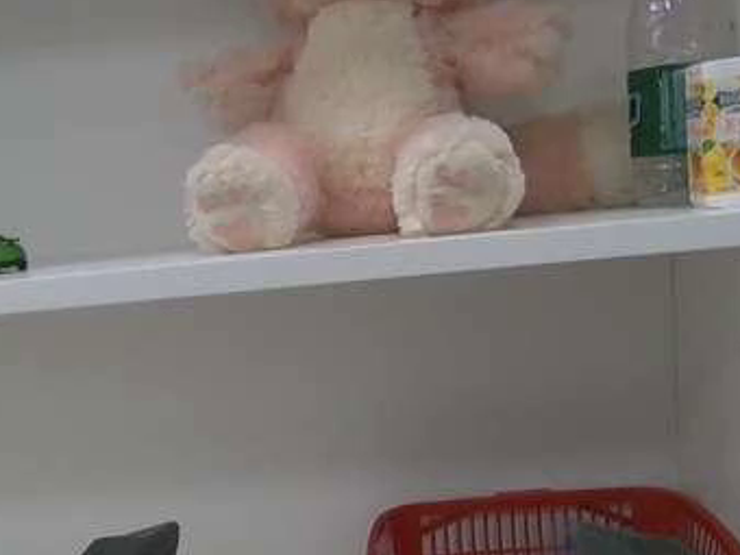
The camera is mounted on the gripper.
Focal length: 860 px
Along the camera's viewing axis, the bear at pixel (377, 51) is 55 cm out.
Measured point to point, the surface at (503, 68) and the bear at pixel (377, 51) are 8 cm apart.
From the lens, the surface at (129, 318) is about 70 cm away.
The Euclidean distance from the surface at (129, 318) to the surface at (284, 551) measures 24 cm.
The distance between the lens and the surface at (543, 70) is 55 cm.
The surface at (503, 68) is farther from the camera than the surface at (301, 255) by 9 cm.
